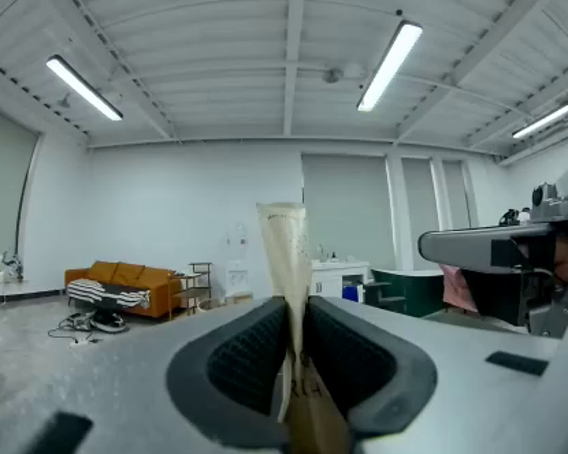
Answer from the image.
Prompt: Need to know the nearer one: the ribbed ceiling seen at <214, 14> or the surface at <195, 60>. Answer absent if you can't see it.
Response: The ribbed ceiling seen at <214, 14>.

